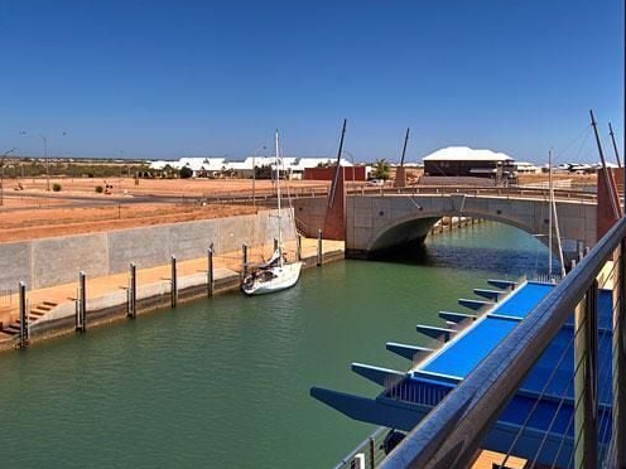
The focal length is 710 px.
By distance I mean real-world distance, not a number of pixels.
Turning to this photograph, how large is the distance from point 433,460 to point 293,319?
19975 millimetres

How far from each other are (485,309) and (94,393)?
7739mm

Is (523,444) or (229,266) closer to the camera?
(523,444)

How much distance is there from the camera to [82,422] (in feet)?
40.9

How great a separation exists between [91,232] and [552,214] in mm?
14867

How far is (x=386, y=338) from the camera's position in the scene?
1800cm

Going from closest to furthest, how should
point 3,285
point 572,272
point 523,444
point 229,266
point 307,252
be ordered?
point 572,272 → point 523,444 → point 3,285 → point 229,266 → point 307,252

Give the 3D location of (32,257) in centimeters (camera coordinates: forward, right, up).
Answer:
(2086, -795, -70)

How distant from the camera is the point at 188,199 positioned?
3727 centimetres

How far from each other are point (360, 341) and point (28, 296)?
940cm

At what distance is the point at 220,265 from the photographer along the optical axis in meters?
27.0

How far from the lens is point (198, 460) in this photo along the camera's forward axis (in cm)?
1051

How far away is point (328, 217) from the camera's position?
34679 millimetres

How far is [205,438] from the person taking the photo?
1141cm

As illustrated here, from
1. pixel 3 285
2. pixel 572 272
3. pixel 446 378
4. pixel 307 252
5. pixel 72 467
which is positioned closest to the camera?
pixel 572 272

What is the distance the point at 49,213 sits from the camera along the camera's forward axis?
30.5 m

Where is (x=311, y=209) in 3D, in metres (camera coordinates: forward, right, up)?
(35.59, -0.06, 1.20)

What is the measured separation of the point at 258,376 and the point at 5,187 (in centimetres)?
4370

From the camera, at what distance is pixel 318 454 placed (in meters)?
10.6

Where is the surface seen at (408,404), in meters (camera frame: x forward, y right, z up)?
(7.55, 1.04, -1.84)

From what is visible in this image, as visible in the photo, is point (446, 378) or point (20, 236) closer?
point (446, 378)

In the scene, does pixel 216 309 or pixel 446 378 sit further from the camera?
pixel 216 309

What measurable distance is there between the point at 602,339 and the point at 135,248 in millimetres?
19527
